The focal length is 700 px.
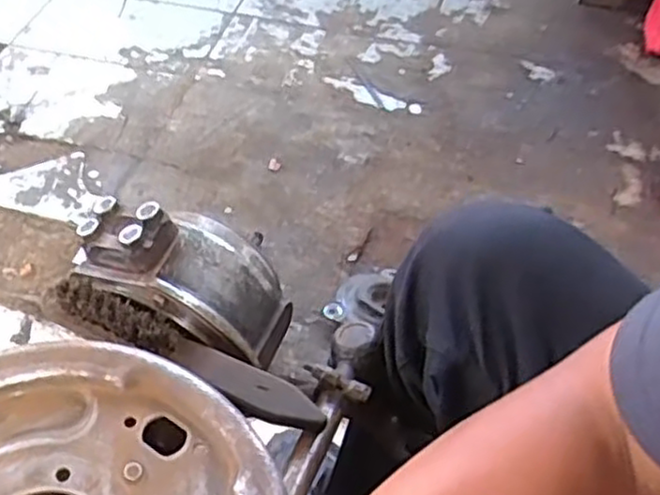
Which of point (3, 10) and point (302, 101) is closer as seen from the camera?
point (302, 101)

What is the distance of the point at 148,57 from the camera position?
4.577 ft

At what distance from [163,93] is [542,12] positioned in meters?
0.788

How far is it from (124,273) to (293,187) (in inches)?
26.22

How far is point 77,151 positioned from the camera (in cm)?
117.8

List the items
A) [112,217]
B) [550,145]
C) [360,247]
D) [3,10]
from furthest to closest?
1. [3,10]
2. [550,145]
3. [360,247]
4. [112,217]

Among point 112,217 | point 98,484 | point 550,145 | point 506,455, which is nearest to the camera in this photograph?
point 506,455

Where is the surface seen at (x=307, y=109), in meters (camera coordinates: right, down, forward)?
(-0.047, -0.239, 1.310)

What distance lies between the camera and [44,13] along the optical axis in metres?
1.446

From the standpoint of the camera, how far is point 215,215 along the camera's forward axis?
113.5 cm

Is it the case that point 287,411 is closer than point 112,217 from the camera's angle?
Yes

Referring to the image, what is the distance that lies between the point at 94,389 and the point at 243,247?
177 mm

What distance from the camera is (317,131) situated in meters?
1.277

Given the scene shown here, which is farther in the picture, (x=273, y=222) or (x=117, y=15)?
(x=117, y=15)

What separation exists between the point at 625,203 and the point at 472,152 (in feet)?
0.791

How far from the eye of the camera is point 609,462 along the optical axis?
1.071 ft

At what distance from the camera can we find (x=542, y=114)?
1.366 m

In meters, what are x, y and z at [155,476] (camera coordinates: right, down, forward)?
(-0.109, 0.144, 0.419)

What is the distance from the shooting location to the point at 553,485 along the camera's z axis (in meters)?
0.319

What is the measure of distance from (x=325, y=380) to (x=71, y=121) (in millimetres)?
915

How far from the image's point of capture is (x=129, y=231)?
50.3cm

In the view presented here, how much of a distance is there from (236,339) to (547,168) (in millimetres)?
872

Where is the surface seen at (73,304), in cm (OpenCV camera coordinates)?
(-19.0, 4.0, 50.0)
